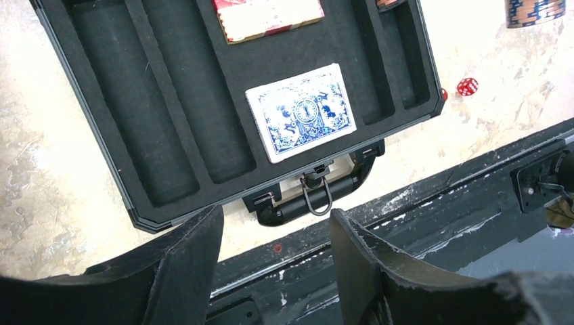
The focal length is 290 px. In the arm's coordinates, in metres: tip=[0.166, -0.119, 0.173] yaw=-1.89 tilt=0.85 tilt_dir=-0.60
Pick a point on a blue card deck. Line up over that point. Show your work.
Blue card deck: pixel (300, 105)
Going straight down, the gripper lands at: (242, 187)
Offset right in the picture ≈ 0.050 m
Offset up in the picture ≈ 0.074 m
Picture right, in the arm's axes = (cos(yaw), sin(yaw)) = (cos(-1.89), sin(-1.89)) = (-0.314, -0.949)
Picture up, in the arm's axes = (-sin(yaw), cos(yaw)) = (0.949, -0.314)
Move = offset right × picture right + offset up × picture up = 0.050 × (-0.314, -0.949) + 0.074 × (0.949, -0.314) = (0.055, -0.071) m
Goal = tip + move = (0.166, -0.119) + (0.055, -0.071) = (0.221, -0.190) m
Distance to move = √(0.055² + (-0.071)²) = 0.090 m
Already lined up (within 0.02 m)? 0.090 ≥ 0.02, so no
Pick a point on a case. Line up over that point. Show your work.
Case: pixel (162, 79)
Going straight down, the gripper lands at: (242, 187)
Offset right in the picture ≈ -0.064 m
Offset up in the picture ≈ 0.088 m
Picture right, in the arm's axes = (cos(yaw), sin(yaw)) = (cos(-1.89), sin(-1.89)) = (-0.314, -0.949)
Picture up, in the arm's axes = (-sin(yaw), cos(yaw)) = (0.949, -0.314)
Move = offset right × picture right + offset up × picture up = -0.064 × (-0.314, -0.949) + 0.088 × (0.949, -0.314) = (0.104, 0.033) m
Goal = tip + move = (0.166, -0.119) + (0.104, 0.033) = (0.270, -0.086) m
Distance to move = √(0.104² + 0.033²) = 0.109 m
Already lined up (within 0.02 m)? 0.109 ≥ 0.02, so no
